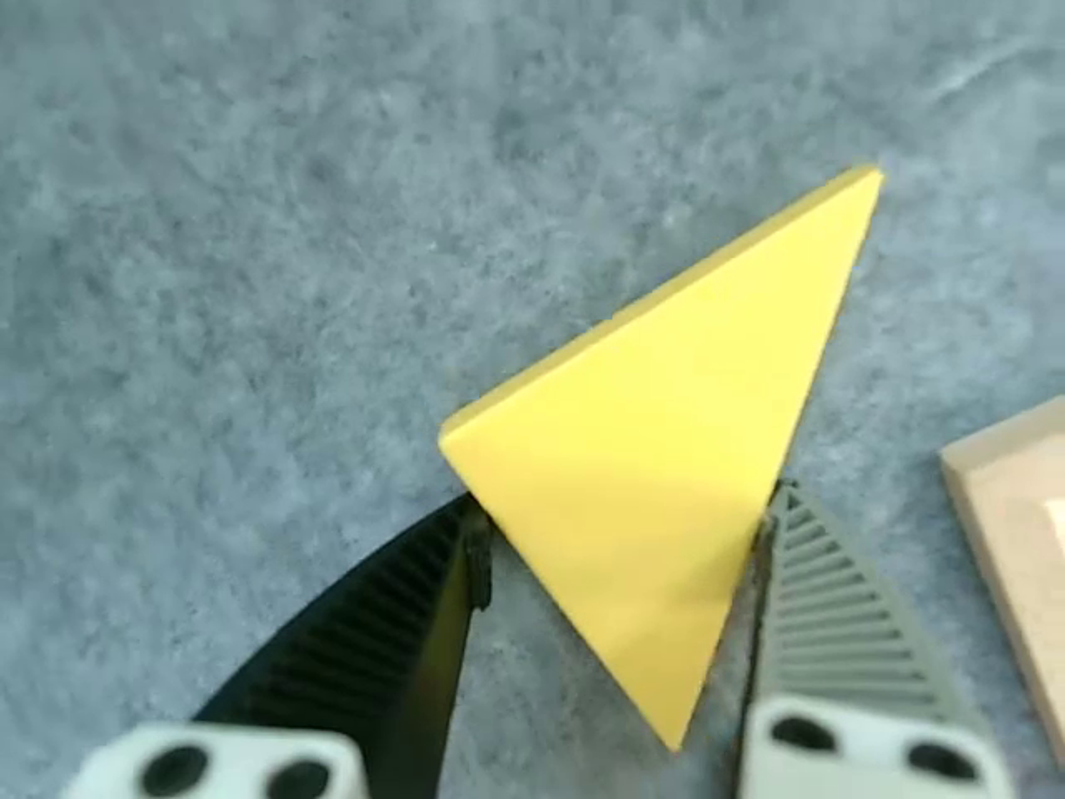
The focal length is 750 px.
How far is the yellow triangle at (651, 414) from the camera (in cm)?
10.9
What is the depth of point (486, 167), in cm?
10.1
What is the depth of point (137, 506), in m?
0.12
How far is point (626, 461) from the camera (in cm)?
10.9
